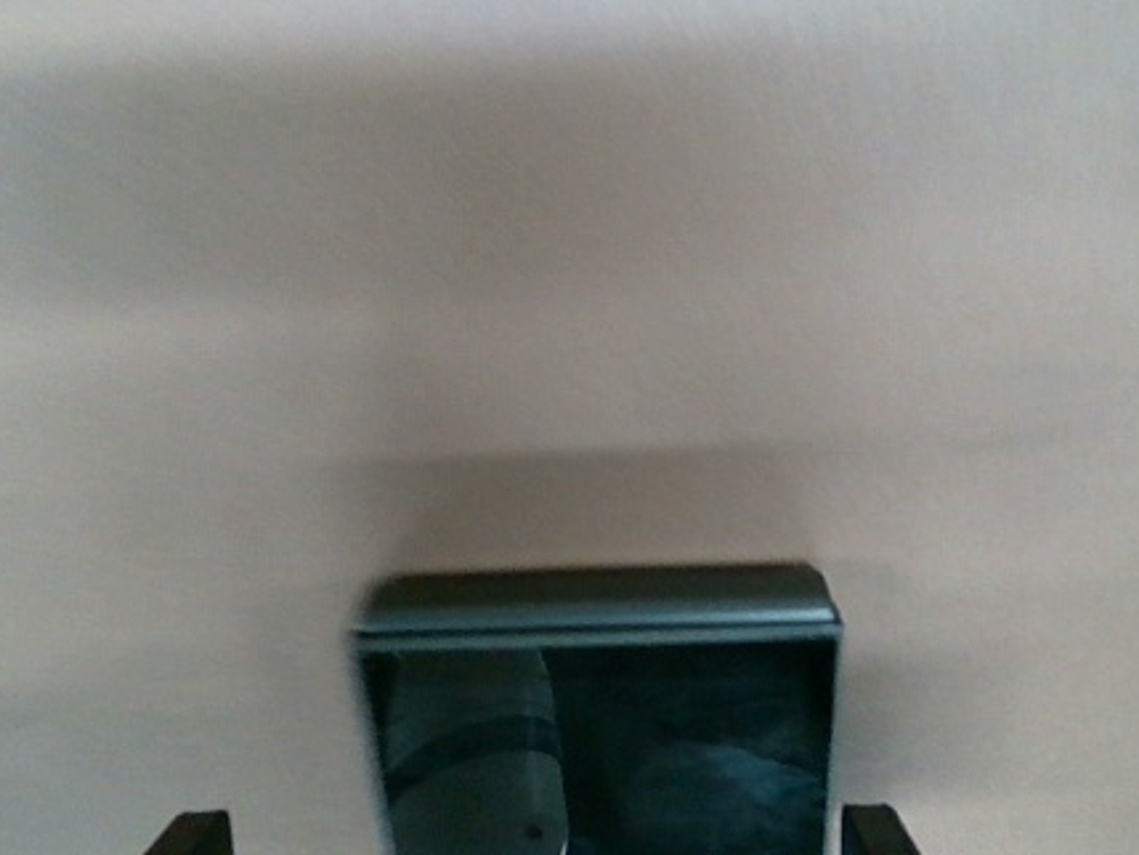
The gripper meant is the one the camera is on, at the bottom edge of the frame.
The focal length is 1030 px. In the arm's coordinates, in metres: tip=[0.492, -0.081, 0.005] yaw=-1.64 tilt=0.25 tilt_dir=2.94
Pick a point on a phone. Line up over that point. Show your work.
Phone: at (606, 792)
Where the gripper would land: (538, 826)
Offset right in the image ≈ 0.011 m
Offset up in the image ≈ 0.009 m
Image right, in the arm's axes = (cos(yaw), sin(yaw)) = (cos(-1.64), sin(-1.64)) = (-0.069, -0.998)
Image up, in the arm's axes = (-sin(yaw), cos(yaw)) = (0.998, -0.069)
Move = offset right × image right + offset up × image up = 0.011 × (-0.069, -0.998) + 0.009 × (0.998, -0.069) = (0.008, -0.012) m
Target = tip + move = (0.492, -0.081) + (0.008, -0.012) = (0.500, -0.093) m
Distance to move = √(0.008² + (-0.012)²) = 0.014 m
Lined up already (within 0.02 m)? 0.014 < 0.02, so yes
